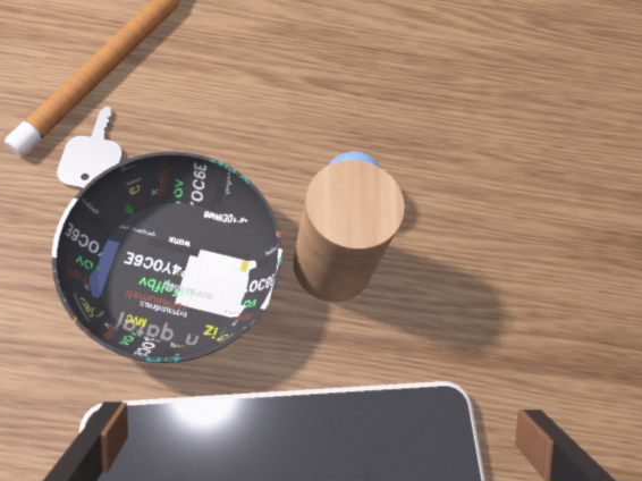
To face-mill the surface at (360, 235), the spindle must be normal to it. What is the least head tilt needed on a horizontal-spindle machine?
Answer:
Around 90 degrees
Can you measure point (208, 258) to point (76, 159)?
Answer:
Around 3.1 in
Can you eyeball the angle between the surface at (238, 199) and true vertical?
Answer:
Around 29 degrees
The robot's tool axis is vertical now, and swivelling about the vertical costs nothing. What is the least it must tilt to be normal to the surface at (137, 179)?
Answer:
Around 62 degrees
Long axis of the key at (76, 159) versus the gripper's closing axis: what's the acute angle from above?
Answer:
Around 81 degrees
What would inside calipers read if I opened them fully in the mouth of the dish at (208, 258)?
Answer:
Around 3.5 in
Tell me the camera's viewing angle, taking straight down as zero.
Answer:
Around 25 degrees
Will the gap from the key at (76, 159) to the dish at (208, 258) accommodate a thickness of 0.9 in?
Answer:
No
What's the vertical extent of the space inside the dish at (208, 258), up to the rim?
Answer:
Around 0.9 in
